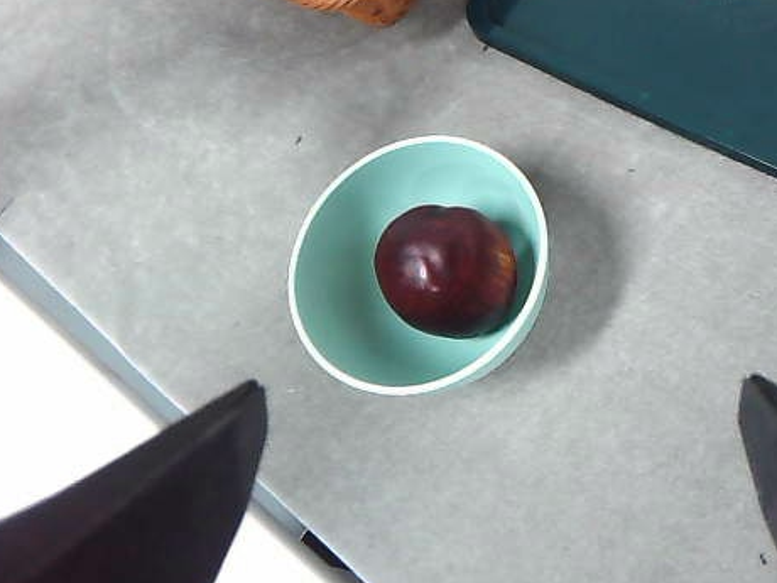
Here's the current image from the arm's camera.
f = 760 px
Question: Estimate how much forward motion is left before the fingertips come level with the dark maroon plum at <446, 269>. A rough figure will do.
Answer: 19 cm.

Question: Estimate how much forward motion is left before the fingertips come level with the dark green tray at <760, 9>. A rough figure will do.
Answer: 30 cm.

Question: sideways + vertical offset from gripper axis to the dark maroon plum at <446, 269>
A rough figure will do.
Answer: 2 cm left / 6 cm down.

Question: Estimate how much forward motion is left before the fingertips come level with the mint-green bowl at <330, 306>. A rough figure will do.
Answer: 21 cm.

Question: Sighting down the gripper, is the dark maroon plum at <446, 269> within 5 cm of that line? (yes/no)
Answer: No.

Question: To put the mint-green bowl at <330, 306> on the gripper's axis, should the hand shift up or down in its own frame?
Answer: Down.

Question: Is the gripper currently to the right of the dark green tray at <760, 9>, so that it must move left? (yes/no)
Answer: No.

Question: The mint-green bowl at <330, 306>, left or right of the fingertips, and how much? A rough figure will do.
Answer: 8 cm left.

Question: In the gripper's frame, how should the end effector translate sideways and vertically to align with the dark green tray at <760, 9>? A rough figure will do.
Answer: 13 cm right / 3 cm up.

